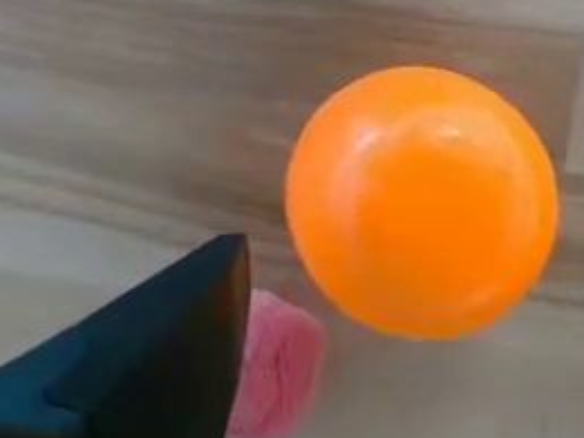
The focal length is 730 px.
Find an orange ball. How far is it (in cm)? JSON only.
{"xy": [424, 211], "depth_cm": 12.6}
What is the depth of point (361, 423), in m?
0.17
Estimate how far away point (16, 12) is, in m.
0.17
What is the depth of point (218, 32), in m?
0.17
